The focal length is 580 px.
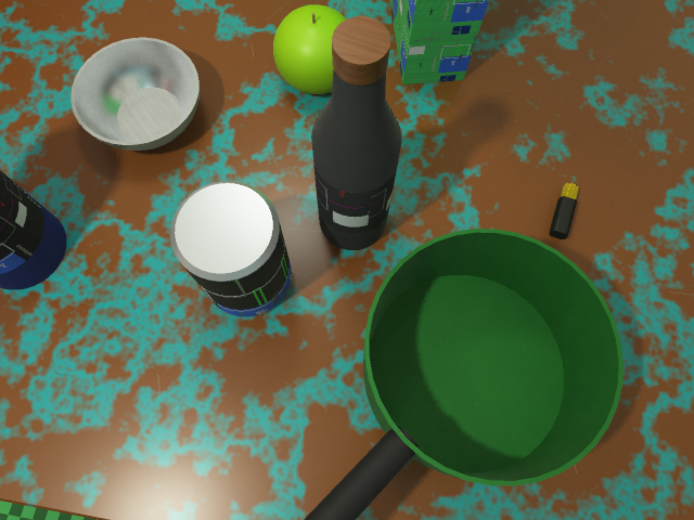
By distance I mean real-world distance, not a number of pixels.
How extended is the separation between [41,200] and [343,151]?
313 mm

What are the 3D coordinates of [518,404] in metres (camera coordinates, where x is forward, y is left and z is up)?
(0.456, -0.136, -0.115)

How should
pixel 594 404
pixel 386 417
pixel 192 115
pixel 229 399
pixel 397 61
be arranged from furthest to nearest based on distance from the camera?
1. pixel 397 61
2. pixel 192 115
3. pixel 229 399
4. pixel 594 404
5. pixel 386 417

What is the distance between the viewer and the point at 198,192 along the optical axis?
398mm

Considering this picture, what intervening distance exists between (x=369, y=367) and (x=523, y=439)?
6.25 inches

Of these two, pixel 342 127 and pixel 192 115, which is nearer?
pixel 342 127

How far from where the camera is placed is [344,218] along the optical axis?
437 mm

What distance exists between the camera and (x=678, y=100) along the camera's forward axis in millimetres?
555

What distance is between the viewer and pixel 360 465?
1.163ft

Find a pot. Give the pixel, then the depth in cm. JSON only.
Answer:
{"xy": [484, 366], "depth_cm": 46.6}

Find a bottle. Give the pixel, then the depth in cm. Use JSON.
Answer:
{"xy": [356, 139], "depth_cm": 34.7}

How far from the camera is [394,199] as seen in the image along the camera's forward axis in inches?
20.39

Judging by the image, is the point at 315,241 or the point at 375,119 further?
the point at 315,241

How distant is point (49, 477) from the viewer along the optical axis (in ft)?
1.442

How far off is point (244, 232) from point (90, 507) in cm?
24.3

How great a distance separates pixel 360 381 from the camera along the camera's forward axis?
465 millimetres

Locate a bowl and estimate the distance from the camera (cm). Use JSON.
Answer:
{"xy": [136, 93], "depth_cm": 54.7}

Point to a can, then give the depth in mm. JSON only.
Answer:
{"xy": [233, 247], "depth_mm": 385}

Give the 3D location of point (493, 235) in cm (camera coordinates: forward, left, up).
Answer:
(41.0, -10.5, 1.7)

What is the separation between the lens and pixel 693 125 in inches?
21.50

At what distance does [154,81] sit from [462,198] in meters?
0.310
